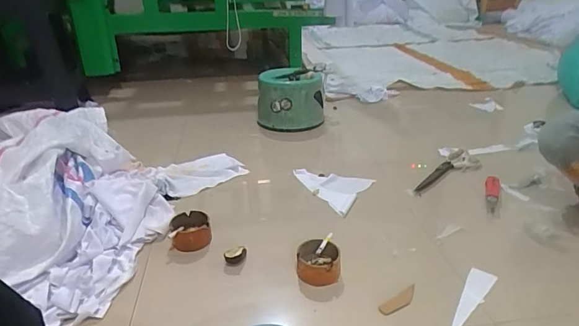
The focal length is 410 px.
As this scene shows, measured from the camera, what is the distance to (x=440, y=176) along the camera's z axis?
3.759 feet

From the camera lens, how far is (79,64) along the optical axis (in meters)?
1.854

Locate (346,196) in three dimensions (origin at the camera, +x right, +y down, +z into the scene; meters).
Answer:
(0.152, 0.088, 1.082)

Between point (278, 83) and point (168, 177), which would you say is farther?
point (278, 83)

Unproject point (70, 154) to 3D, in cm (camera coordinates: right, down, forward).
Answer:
(-56.0, -2.1, 104.9)

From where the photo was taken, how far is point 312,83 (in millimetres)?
1531

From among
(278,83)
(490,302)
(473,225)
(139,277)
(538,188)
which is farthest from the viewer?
(278,83)

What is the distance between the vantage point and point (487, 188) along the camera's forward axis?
106.0 centimetres

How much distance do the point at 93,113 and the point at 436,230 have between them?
1165 mm

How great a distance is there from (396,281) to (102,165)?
0.762m

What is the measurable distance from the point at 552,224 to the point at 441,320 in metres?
0.461

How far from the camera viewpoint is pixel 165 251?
34.37 inches

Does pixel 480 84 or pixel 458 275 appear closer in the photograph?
pixel 458 275

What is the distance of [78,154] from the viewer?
3.453 feet

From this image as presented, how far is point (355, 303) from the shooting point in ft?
2.362

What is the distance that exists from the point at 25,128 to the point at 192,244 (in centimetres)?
65.3

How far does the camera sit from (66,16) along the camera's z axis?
6.263ft

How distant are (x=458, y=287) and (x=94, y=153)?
917 mm

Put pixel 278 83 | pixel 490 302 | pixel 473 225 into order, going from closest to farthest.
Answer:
pixel 490 302
pixel 473 225
pixel 278 83

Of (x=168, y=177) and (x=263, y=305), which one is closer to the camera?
(x=263, y=305)

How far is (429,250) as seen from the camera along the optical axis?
2.794 feet

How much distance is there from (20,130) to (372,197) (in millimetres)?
996

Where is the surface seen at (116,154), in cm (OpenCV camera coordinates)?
(-47.1, -2.3, 111.6)
